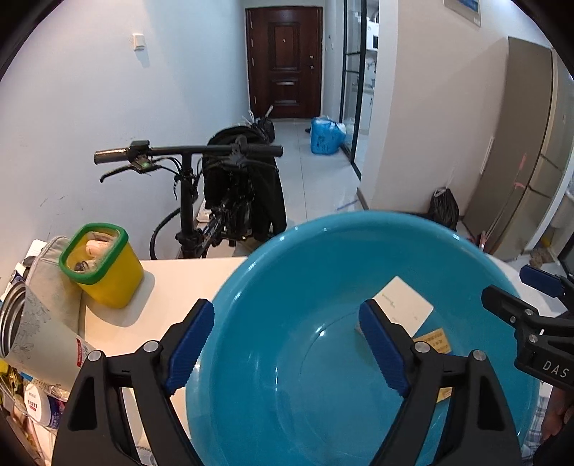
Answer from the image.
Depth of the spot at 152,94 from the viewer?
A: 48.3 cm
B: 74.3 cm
B
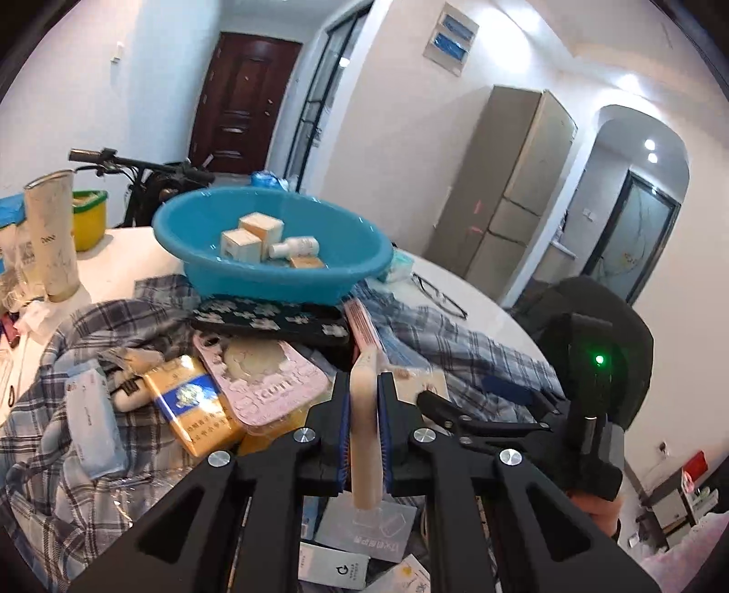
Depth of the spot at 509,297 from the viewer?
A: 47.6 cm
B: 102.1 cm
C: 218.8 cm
C
